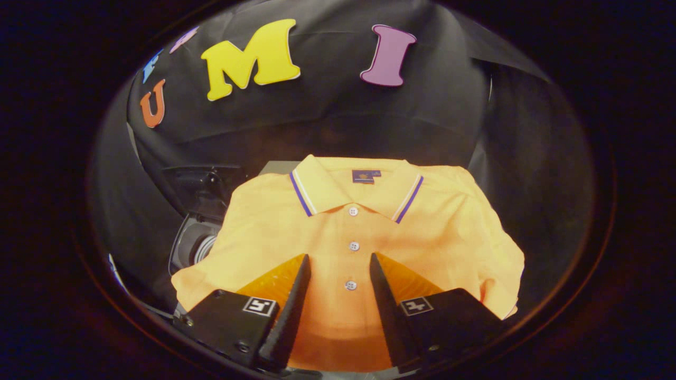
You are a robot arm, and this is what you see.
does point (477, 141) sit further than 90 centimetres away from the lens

no

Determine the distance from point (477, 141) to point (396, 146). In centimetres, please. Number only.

32.8

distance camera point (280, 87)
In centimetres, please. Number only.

42.0

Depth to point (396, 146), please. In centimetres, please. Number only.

63.0

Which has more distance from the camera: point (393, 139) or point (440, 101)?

point (393, 139)

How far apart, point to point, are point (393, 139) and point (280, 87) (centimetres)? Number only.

46.0

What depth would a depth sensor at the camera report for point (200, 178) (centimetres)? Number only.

29.1

